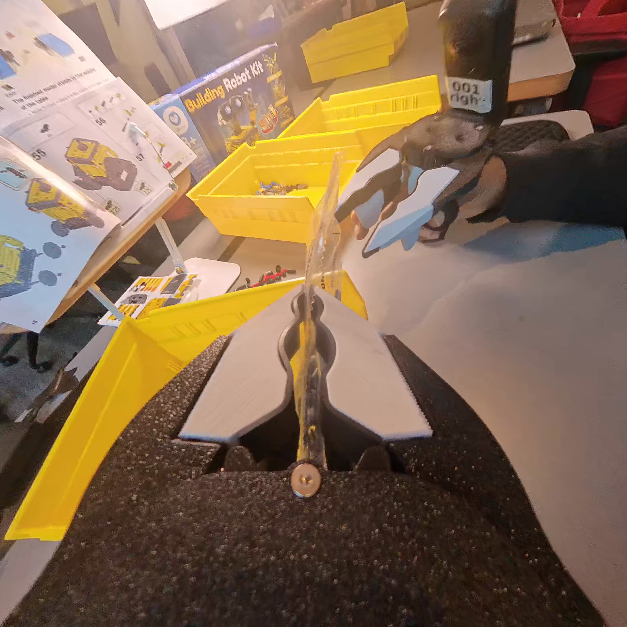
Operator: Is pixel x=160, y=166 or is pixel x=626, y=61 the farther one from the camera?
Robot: pixel x=626, y=61
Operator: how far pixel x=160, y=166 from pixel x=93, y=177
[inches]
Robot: 3.6 in
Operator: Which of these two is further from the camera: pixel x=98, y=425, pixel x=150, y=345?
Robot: pixel x=150, y=345
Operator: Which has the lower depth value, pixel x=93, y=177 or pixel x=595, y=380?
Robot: pixel x=595, y=380
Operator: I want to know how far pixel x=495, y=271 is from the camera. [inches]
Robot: 13.6 in
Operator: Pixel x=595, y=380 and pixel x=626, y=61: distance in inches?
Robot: 37.9 in
